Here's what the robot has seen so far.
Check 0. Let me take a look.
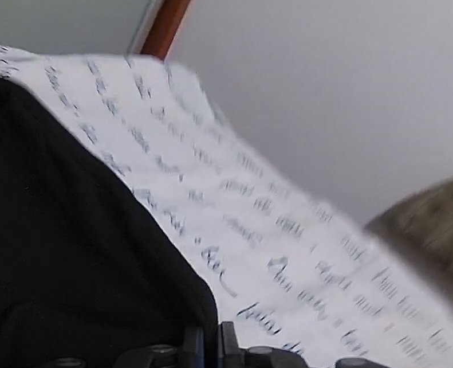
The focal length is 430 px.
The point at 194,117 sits 63.3 cm from the camera.
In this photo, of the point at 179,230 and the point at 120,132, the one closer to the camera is the point at 179,230.
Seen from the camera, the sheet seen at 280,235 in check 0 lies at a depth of 43.7 cm.
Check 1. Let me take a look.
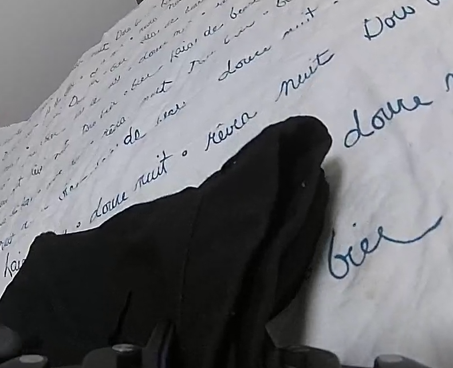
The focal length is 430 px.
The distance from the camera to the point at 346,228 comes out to 14.3 cm.
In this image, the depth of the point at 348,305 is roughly 12.7 cm.
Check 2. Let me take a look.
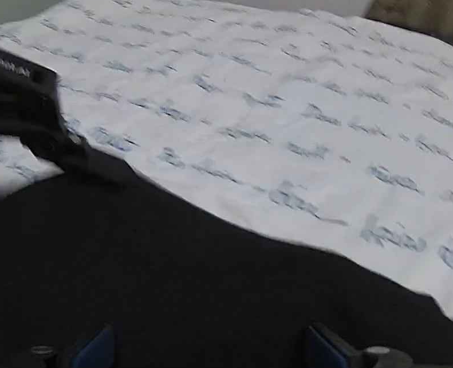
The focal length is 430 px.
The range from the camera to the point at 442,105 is 41.2 cm.
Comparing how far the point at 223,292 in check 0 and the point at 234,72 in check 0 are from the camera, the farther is the point at 234,72 in check 0.
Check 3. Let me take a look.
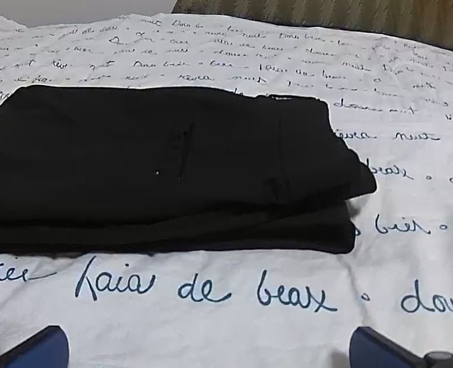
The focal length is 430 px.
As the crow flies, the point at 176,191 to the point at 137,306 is 7.4 cm.
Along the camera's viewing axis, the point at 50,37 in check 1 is 108.9 cm out.
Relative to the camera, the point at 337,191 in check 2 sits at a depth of 28.5 cm.
